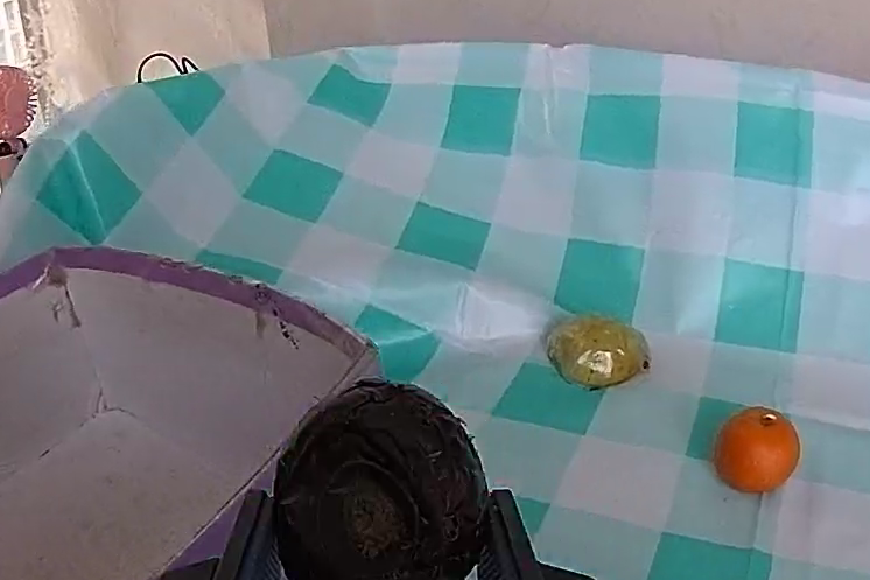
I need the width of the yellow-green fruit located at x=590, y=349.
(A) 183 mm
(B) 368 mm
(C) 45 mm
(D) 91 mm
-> C
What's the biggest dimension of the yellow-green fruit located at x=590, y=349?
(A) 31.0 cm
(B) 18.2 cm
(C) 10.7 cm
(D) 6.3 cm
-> D
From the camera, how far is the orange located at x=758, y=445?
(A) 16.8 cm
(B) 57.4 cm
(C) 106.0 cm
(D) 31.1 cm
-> D
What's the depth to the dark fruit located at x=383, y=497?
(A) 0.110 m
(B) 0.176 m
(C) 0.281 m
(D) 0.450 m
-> A
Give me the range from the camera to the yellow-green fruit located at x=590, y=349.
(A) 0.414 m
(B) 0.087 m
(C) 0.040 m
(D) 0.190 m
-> A
